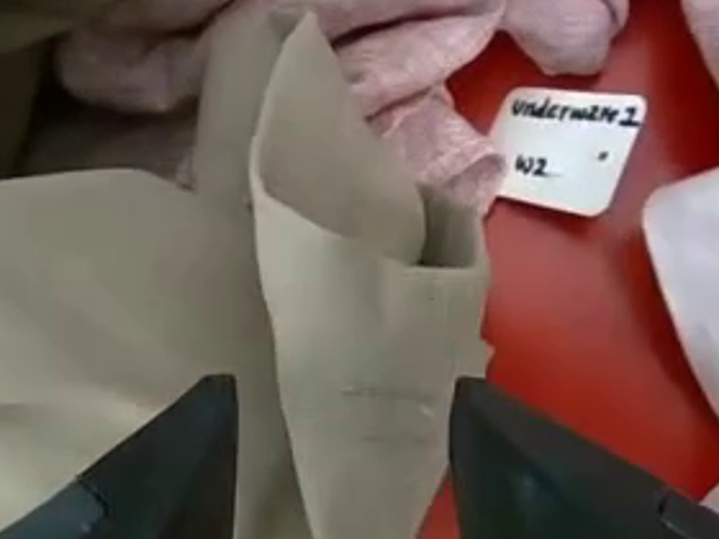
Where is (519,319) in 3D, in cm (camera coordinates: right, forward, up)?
(4.6, 25.5, -1.5)

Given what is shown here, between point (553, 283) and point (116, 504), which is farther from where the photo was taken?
point (553, 283)

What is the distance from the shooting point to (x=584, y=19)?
22.4cm

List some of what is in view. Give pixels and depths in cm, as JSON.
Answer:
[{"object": "paper tag", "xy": [576, 152], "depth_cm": 24.3}]

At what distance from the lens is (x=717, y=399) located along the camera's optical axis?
0.217 meters

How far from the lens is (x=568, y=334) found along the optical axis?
0.250 m

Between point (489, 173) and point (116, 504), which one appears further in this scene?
point (489, 173)

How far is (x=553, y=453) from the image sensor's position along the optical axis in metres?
0.086

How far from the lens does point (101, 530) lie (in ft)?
0.210

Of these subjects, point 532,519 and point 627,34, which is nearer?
point 532,519

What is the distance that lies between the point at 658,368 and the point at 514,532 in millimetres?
169

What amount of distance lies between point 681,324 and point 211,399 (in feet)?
0.495

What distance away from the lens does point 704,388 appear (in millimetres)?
220

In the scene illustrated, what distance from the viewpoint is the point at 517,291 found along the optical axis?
25.5 cm

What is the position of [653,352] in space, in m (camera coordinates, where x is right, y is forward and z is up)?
(0.080, 0.243, -0.023)

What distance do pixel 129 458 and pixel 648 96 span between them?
0.207m

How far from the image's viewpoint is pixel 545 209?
0.254m

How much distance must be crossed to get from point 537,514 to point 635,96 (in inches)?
7.45
